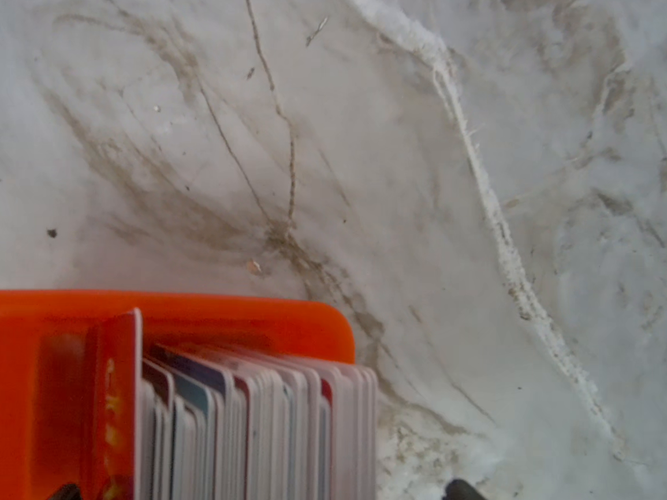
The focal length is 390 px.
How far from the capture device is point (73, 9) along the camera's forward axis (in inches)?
4.59

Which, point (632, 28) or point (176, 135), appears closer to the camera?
point (176, 135)

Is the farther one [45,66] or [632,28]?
[632,28]

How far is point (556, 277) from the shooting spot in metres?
0.193

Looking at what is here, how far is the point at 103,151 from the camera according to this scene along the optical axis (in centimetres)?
11.6

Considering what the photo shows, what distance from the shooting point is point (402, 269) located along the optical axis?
15.9 cm

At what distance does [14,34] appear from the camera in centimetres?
10.8

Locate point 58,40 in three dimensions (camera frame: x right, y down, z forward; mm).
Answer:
(-86, -62, 114)

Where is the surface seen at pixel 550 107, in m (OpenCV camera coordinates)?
(0.094, -0.059, 0.200)

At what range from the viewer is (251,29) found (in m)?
0.142

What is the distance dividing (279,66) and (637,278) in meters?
0.192

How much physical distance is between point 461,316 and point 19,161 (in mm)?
167

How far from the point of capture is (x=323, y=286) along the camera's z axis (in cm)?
14.4

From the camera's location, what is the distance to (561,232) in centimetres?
19.6

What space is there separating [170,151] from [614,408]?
22.1 cm

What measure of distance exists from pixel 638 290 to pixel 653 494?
9.1cm

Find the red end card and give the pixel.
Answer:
(119, 418)

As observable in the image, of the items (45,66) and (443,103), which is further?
(443,103)
